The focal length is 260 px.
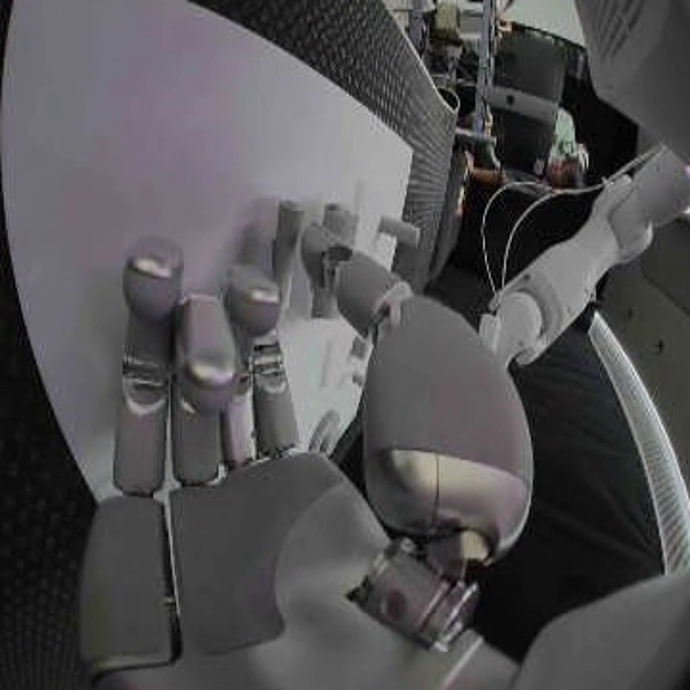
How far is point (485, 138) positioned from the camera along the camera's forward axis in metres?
0.94

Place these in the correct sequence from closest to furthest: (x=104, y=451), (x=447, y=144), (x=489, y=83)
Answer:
(x=104, y=451) → (x=447, y=144) → (x=489, y=83)

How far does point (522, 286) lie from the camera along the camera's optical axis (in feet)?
1.32

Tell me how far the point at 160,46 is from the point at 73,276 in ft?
0.25

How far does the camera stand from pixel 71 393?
64 millimetres

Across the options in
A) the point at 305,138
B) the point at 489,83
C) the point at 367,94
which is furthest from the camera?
the point at 489,83

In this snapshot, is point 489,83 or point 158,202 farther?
point 489,83

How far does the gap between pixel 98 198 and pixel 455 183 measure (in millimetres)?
1678

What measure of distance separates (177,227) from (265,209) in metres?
0.05

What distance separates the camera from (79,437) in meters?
0.07

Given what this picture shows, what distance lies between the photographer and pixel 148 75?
5.2 centimetres

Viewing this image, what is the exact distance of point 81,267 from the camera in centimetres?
5.7

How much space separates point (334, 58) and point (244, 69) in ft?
0.27

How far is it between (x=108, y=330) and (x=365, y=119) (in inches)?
8.60

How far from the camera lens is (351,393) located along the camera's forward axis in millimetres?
406

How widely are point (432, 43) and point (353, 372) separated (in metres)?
1.39

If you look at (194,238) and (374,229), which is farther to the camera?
(374,229)

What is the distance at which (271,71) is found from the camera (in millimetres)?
95

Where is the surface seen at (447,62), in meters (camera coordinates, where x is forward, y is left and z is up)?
(1.031, -0.631, 1.202)

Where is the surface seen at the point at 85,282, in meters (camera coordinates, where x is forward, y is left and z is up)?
(0.059, 0.091, 0.015)

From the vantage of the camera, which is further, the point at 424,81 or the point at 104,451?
the point at 424,81

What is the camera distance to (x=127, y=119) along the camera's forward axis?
0.05 m

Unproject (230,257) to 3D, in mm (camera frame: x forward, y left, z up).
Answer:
(118, 57, 35)
